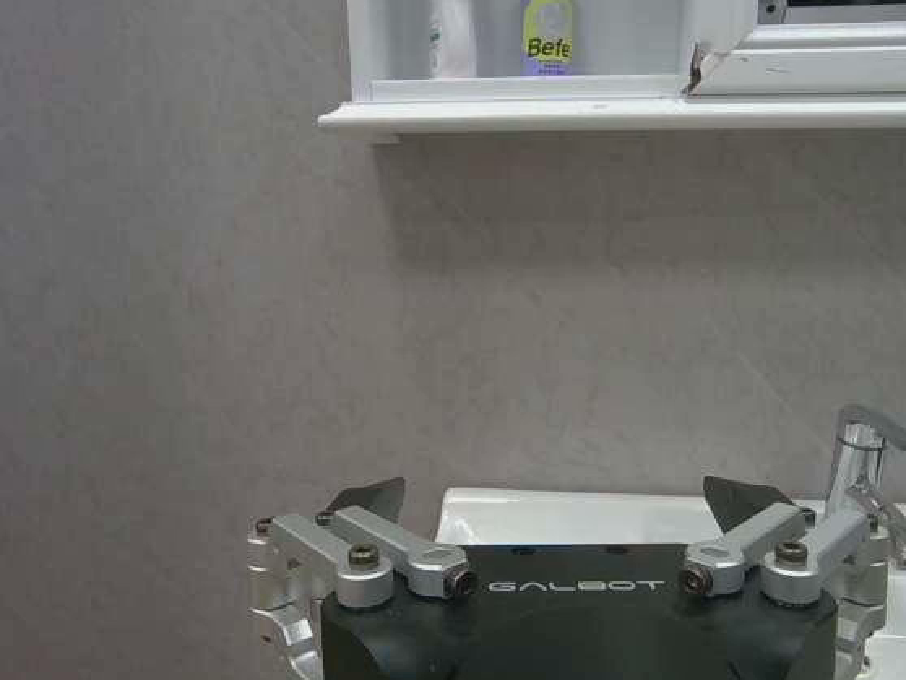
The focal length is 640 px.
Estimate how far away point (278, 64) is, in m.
0.632
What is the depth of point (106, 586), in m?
0.786
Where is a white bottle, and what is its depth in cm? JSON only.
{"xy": [452, 33], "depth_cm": 52.9}
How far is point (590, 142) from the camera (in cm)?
61.5
